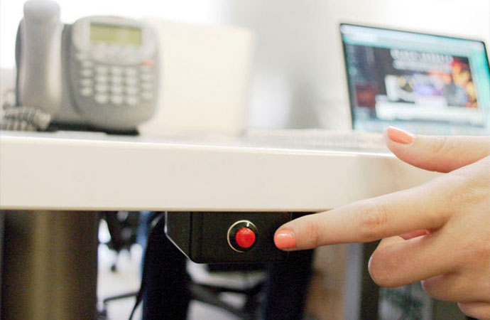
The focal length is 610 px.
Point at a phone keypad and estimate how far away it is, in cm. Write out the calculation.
Location: (116, 82)
Edge pixels: (78, 77), (155, 87)
Apparent span = √((155 − 78)² + (87 − 77)²) = 78 px
Physical span ≈ 10.0 cm
Depth = focal length × physical span ÷ apparent span = 610 × 10.0 ÷ 78 = 78.2 cm
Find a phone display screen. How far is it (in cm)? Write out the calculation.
Location: (115, 34)
Edge pixels: (90, 31), (140, 37)
Apparent span = √((140 − 90)² + (37 − 31)²) = 50 px
Physical span ≈ 6.8 cm
Depth = focal length × physical span ÷ apparent span = 610 × 6.8 ÷ 50 = 83.0 cm
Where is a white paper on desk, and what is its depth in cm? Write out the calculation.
Location: (202, 78)
Edge pixels: (193, 132), (210, 25)
Apparent span = √((210 − 193)² + (132 − 25)²) = 108 px
Physical span ≈ 17.9 cm
Depth = focal length × physical span ÷ apparent span = 610 × 17.9 ÷ 108 = 101.1 cm
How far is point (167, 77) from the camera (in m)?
1.00
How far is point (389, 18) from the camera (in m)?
1.17
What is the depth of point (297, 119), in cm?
109.1
